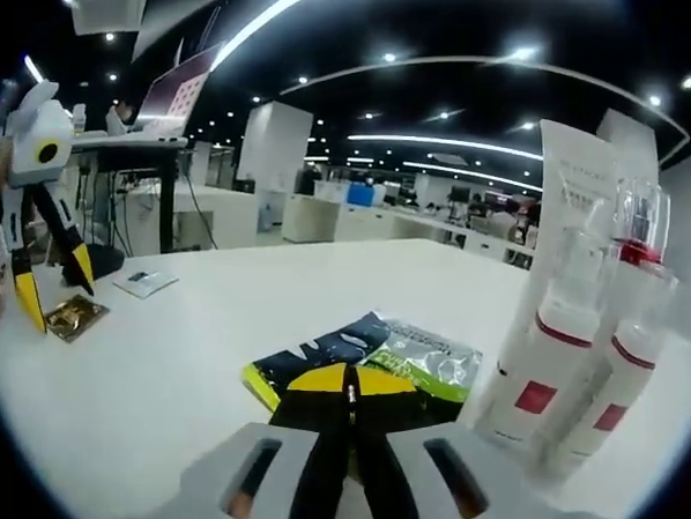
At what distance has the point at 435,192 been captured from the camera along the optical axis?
4419 mm

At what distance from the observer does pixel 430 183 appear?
4445mm

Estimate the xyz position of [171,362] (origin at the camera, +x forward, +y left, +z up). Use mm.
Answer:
(129, 123, -72)

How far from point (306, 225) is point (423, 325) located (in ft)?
10.373

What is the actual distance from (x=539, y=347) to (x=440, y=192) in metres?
4.858

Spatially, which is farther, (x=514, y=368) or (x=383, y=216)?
(x=383, y=216)

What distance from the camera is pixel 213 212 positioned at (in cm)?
159.7

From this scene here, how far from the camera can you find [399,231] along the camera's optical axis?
259.5 centimetres

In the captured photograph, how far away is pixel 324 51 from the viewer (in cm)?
231.4

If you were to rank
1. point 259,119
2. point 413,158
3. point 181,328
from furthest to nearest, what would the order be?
point 413,158 > point 259,119 > point 181,328

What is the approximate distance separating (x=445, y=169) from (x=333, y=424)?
506.1 cm

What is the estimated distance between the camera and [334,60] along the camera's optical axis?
8.222ft

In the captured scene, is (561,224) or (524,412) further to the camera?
(561,224)

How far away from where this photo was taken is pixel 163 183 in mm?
480

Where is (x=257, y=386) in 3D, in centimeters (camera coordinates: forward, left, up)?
(12.7, 5.4, -7.7)

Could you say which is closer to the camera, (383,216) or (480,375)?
(480,375)

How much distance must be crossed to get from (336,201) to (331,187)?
229mm

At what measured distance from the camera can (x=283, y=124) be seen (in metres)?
3.980

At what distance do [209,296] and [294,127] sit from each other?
15.653ft

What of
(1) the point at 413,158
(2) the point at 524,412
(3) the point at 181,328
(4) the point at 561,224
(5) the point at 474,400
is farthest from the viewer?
(1) the point at 413,158

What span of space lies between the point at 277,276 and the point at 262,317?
0.351ft

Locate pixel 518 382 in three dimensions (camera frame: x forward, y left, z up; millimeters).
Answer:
(73, -71, -51)

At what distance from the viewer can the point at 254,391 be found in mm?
130
